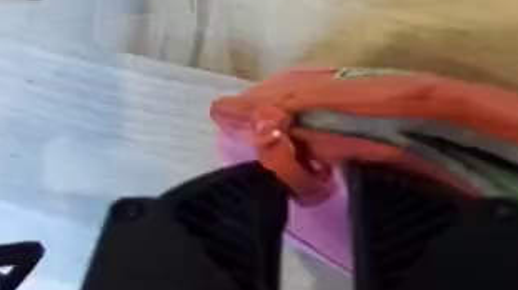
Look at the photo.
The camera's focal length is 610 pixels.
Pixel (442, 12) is 0 centimeters above the tabletop.
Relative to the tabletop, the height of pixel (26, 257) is 9 centimeters.
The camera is 28 centimeters above the tabletop.
